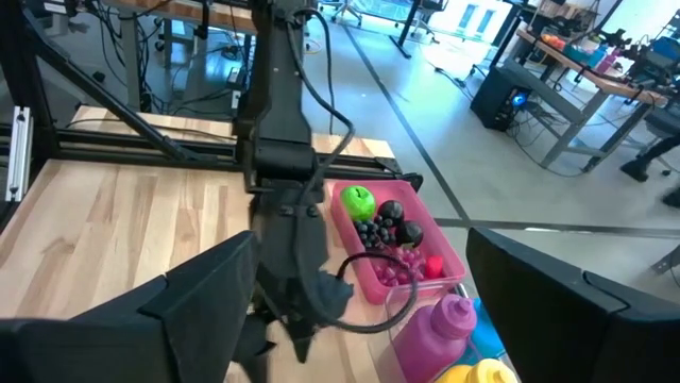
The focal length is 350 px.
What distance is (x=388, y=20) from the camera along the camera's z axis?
520.9cm

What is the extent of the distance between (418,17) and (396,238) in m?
5.43

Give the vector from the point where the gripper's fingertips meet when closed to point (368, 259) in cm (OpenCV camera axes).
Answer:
(3.9, 9.8, 47.4)

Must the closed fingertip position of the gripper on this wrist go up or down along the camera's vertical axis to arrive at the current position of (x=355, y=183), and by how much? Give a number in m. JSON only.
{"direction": "up", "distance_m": 0.032}

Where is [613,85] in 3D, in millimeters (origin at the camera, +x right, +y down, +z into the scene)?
(2225, -841, 2761)

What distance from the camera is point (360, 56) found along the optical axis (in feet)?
13.76

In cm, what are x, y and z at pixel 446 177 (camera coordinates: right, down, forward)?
(82.1, -9.6, 262.8)

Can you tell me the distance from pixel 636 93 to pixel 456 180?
170.4 centimetres

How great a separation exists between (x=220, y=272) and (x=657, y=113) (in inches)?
177.39

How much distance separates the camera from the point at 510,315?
86 millimetres

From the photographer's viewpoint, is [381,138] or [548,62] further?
[548,62]

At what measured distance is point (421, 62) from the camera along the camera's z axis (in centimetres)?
468.3

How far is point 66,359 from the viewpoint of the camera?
0.04 meters

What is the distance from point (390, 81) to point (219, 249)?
4001 millimetres

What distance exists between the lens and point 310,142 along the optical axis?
37.5 cm

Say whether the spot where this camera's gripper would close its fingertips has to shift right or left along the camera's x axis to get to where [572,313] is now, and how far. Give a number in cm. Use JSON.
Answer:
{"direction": "right", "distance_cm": 3.5}

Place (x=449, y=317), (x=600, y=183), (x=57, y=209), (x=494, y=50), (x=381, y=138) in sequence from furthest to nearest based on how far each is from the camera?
(x=494, y=50) → (x=600, y=183) → (x=381, y=138) → (x=57, y=209) → (x=449, y=317)

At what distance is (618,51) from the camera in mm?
3021

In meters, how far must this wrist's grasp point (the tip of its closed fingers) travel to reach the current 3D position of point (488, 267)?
0.03

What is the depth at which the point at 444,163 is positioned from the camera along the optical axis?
9.128ft

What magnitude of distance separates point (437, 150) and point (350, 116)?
79.1 cm

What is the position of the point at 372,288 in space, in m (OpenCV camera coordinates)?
(0.056, 0.164, 0.574)

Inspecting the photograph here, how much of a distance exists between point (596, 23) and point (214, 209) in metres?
4.45

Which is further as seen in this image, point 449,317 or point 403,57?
point 403,57

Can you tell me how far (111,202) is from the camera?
23.44 inches

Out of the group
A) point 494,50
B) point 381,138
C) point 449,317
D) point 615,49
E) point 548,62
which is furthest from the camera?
point 494,50

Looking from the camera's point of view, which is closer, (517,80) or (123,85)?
(123,85)
